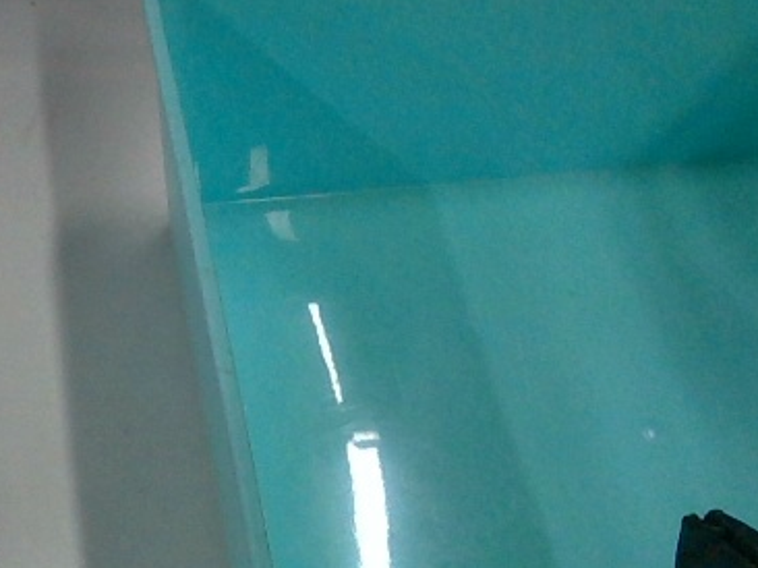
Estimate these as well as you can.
Q: In order to align with the turquoise bin at pixel (x=545, y=220), should the arm translate left or right?
A: Easy: right.
Q: Moving forward 600 mm along where it's aimed, does the hand stay short of the turquoise bin at pixel (x=545, y=220)?
A: no
